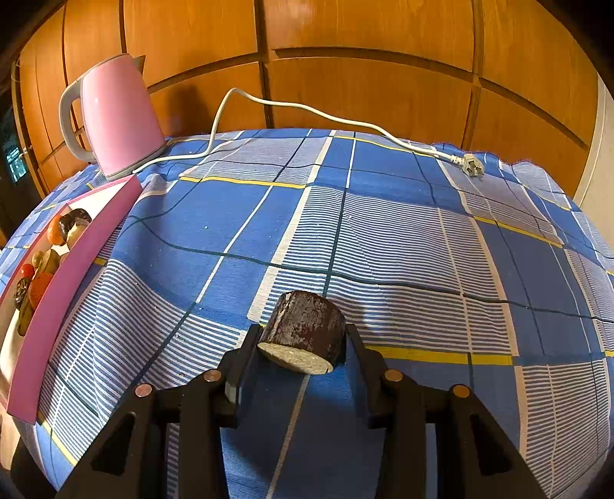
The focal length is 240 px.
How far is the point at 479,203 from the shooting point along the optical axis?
0.210 metres

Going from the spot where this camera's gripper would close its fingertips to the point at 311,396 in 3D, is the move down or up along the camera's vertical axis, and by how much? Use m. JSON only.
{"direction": "down", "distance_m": 0.023}

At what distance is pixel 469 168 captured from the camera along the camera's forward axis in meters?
0.257

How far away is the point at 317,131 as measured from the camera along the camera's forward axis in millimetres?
344

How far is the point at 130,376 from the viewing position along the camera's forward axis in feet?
0.278

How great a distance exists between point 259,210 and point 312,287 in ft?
0.319

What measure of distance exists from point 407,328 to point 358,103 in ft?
1.282

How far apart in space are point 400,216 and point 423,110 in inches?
11.35

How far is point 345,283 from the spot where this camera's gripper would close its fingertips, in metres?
0.041

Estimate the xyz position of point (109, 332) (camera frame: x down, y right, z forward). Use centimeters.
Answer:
(3.4, -10.3, 9.1)

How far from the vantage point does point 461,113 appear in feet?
0.928

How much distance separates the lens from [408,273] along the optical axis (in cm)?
14.9

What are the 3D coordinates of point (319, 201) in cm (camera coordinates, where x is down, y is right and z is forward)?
(-6.1, 1.6, 20.9)

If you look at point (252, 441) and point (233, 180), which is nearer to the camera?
point (252, 441)

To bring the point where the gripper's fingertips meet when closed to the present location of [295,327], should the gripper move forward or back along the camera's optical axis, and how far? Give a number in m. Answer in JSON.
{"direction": "back", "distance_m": 0.032}

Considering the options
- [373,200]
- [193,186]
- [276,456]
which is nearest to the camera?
[276,456]

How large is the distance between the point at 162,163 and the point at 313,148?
23.7cm

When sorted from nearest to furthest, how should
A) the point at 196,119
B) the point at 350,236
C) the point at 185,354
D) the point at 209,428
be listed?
1. the point at 209,428
2. the point at 185,354
3. the point at 350,236
4. the point at 196,119

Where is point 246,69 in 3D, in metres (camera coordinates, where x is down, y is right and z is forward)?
(-0.374, -0.105, 0.319)

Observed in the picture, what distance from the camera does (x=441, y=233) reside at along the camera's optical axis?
0.581 ft

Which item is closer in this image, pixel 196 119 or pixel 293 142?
pixel 293 142

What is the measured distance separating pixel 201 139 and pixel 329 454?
1.577 feet

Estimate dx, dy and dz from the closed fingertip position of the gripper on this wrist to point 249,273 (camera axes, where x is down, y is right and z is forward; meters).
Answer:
(-0.033, -0.036, 0.025)

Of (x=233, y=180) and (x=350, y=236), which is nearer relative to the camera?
(x=350, y=236)

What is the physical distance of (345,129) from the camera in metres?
0.353

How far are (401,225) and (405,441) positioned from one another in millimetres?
170

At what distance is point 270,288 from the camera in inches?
5.74
